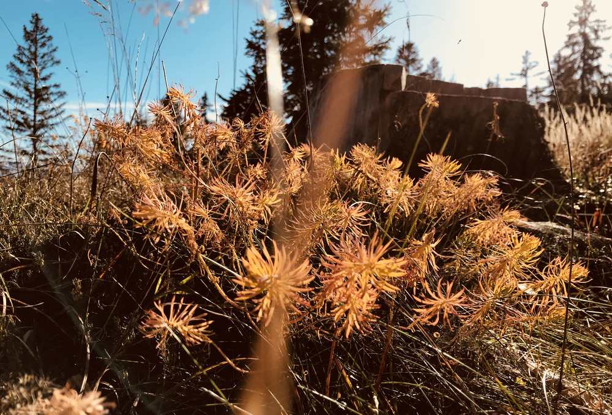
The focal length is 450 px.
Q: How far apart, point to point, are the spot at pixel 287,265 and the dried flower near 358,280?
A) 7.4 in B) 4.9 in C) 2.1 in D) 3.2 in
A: C
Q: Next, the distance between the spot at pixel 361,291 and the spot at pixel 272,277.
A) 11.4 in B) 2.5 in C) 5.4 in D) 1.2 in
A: B
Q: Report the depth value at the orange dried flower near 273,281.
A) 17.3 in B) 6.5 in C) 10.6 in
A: C
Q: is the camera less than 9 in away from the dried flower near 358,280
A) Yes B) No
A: B
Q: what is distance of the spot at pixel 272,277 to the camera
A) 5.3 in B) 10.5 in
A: B
